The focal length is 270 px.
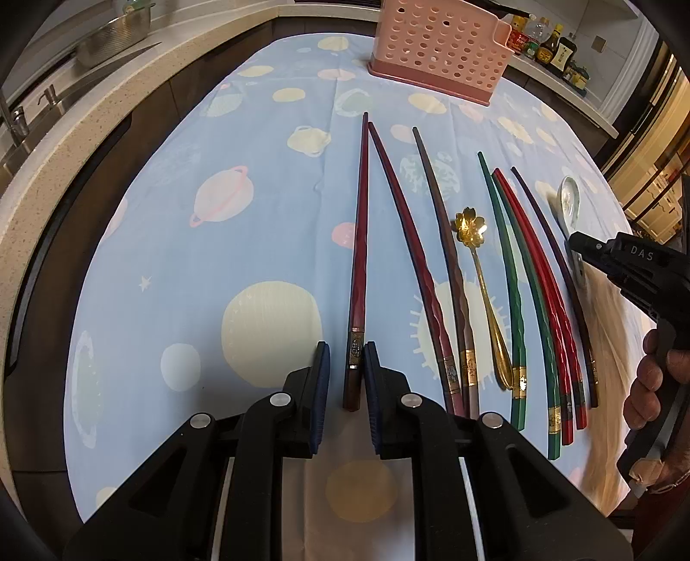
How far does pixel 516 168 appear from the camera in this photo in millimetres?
221

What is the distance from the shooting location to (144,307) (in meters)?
0.12

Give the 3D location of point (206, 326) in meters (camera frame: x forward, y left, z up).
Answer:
(0.121, 0.071, -0.024)

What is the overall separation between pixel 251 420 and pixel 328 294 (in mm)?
82

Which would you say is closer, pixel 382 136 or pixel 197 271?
pixel 197 271

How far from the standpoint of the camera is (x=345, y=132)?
0.20 m

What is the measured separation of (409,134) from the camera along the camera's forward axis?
0.688 feet

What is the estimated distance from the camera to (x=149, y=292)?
0.406 ft

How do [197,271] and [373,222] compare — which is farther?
[373,222]

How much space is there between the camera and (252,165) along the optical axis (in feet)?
0.56

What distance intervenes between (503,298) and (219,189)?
0.20 metres

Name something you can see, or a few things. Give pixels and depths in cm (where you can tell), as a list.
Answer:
- gold flower spoon [478, 276]: 15.5 cm
- dark red chopstick [359, 241]: 15.3 cm
- pink perforated utensil holder [434, 43]
- sink [38, 125]

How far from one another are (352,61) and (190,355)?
40.0 centimetres

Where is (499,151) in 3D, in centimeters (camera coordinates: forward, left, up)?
(22.9, -16.7, 14.0)

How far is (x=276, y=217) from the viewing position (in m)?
0.15

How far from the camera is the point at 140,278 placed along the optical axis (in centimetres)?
12.7

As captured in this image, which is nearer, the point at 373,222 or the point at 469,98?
the point at 373,222
